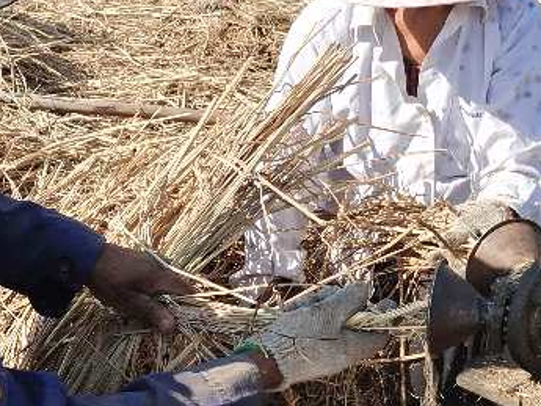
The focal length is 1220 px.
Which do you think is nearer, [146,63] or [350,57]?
[350,57]

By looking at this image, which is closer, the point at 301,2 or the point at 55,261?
the point at 55,261

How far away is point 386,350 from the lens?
2.65 metres

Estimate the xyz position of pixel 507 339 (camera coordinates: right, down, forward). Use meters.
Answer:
(0.38, 0.22, 1.97)

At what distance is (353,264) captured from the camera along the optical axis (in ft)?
8.61

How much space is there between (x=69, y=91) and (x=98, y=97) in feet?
0.67

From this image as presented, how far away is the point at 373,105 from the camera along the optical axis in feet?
9.58

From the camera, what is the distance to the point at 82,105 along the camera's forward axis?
13.5 ft

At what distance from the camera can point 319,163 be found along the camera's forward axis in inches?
111

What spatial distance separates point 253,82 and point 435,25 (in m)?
1.73

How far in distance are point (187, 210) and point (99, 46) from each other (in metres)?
2.61

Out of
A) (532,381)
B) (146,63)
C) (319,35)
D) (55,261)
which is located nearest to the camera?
(532,381)

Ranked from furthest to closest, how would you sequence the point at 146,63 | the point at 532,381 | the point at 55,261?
1. the point at 146,63
2. the point at 55,261
3. the point at 532,381

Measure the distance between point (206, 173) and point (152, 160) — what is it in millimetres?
297

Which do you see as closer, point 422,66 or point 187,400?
point 187,400

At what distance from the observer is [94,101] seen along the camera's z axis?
4181 millimetres

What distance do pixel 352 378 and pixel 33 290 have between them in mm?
720

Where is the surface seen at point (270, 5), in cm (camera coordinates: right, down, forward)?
(0, -87, 537)

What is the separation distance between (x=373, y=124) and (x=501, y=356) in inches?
39.5

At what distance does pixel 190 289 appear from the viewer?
2.44m

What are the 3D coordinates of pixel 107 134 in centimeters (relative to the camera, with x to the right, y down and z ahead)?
(-46, -19, 341)

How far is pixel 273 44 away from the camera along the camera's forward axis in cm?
496

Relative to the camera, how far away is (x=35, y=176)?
3.43m
